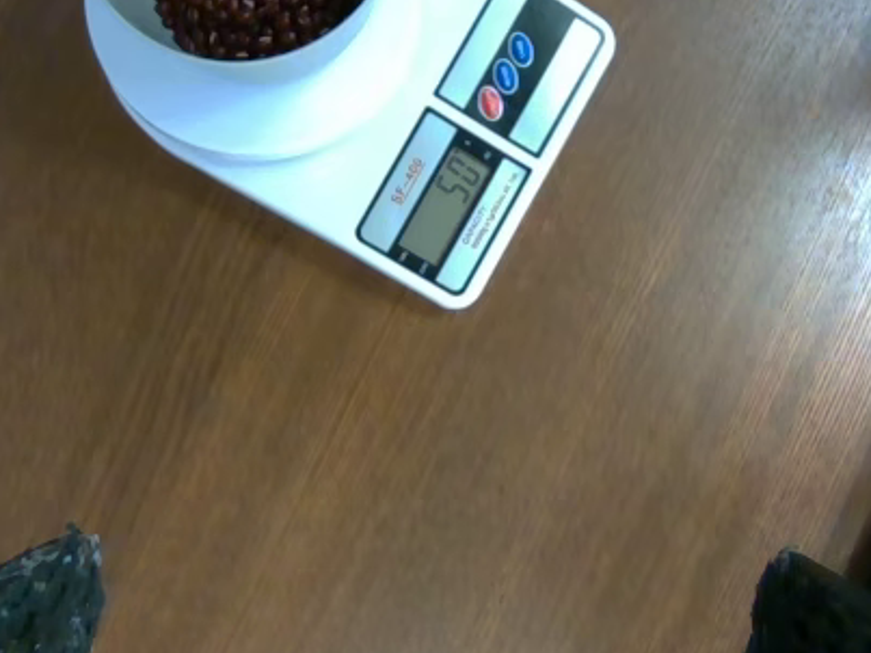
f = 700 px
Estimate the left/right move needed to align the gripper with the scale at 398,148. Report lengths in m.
left by 0.018
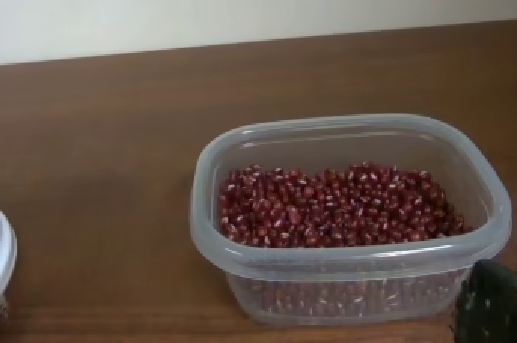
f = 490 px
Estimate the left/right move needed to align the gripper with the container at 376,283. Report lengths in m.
right by 0.068
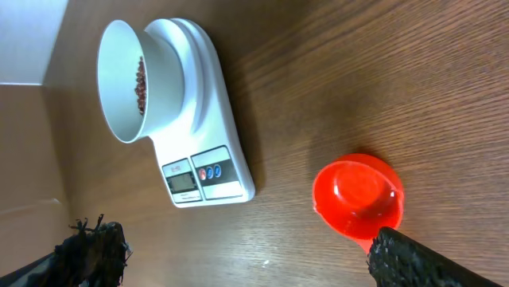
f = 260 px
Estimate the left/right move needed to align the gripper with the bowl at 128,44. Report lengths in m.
left by 0.139
